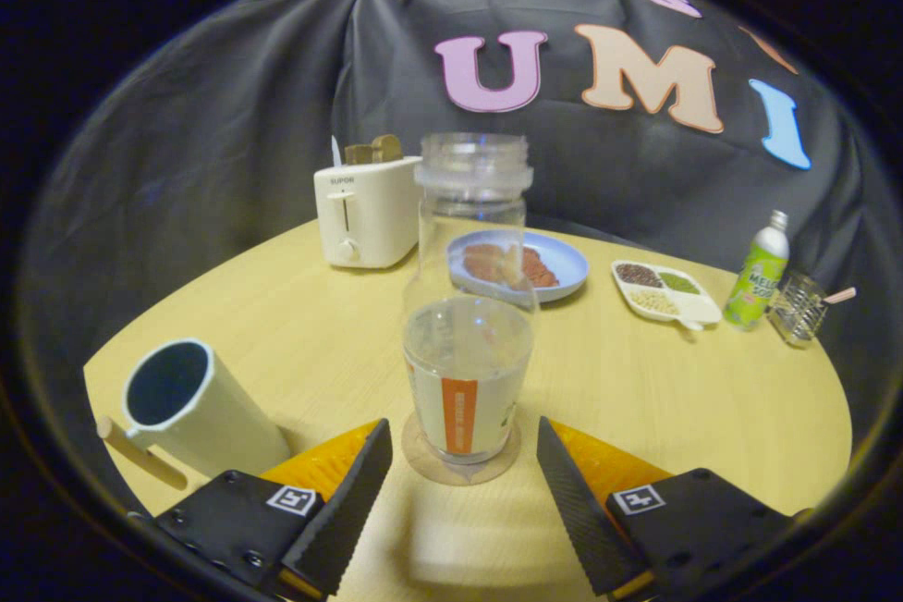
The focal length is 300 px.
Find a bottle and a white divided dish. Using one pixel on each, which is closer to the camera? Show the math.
Bottle: at (469, 299), depth ≈ 10.6 cm
White divided dish: at (700, 313), depth ≈ 32.6 cm
Compare the depths: 10.6 < 32.6
Answer: bottle
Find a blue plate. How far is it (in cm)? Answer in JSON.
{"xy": [564, 259], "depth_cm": 43.7}
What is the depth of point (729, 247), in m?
0.545
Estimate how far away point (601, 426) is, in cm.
20.8
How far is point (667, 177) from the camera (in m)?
0.537
